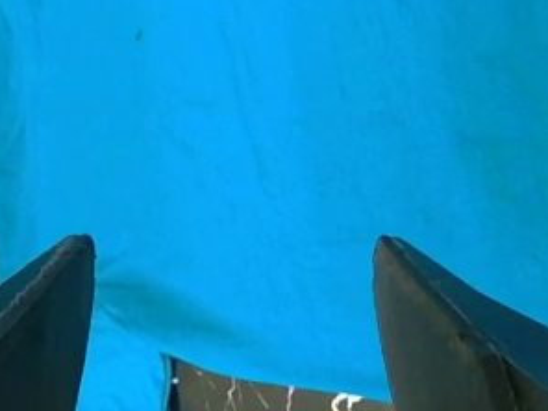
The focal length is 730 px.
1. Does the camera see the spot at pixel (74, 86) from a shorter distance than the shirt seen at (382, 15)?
No
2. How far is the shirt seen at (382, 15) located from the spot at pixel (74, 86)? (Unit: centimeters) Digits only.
24.0
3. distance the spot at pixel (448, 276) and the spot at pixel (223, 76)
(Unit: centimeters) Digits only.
22.0
